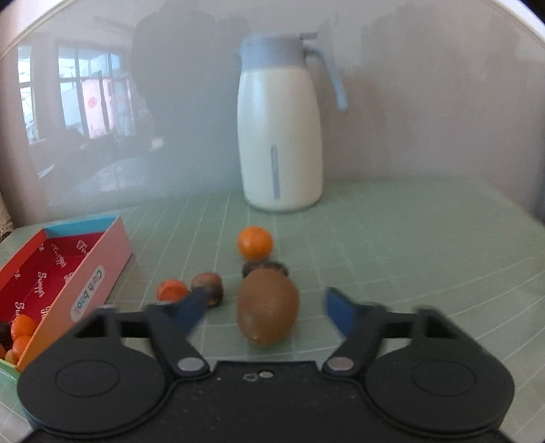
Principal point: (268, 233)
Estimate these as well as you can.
With the camera at the origin and axes x right, y down, z forward, what are the coordinates of the white thermos jug in mm? [14, -155, 301]
